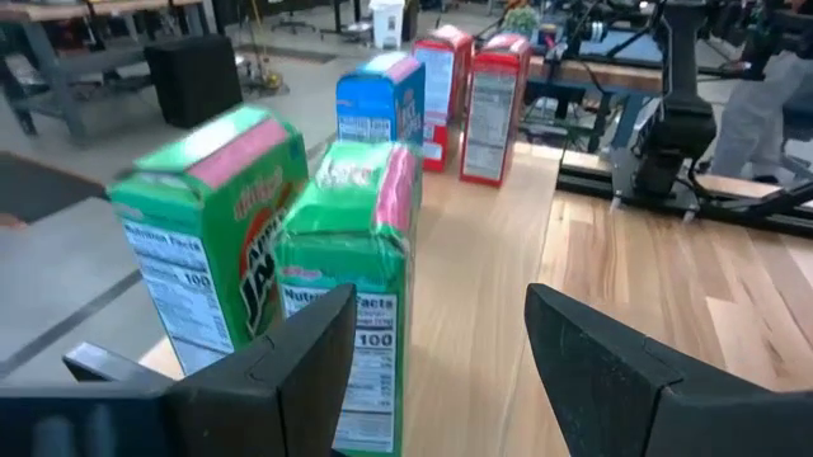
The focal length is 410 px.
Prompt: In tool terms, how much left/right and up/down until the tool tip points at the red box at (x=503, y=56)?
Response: 2.6 inches to the right and 3.0 inches up in the gripper's own frame.

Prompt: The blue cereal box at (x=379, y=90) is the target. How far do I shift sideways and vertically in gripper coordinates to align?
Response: The sideways and vertical offset from the gripper's axis to the blue cereal box at (x=379, y=90) is 1.1 inches to the left and 2.0 inches up.

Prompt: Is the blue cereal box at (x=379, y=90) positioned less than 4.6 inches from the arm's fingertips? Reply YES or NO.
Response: NO.

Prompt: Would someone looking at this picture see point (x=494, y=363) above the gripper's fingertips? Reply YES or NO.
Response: NO.

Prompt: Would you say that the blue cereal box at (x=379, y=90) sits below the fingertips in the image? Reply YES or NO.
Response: NO.

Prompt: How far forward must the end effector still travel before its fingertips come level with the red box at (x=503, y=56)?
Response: The red box at (x=503, y=56) is 10.5 inches ahead.

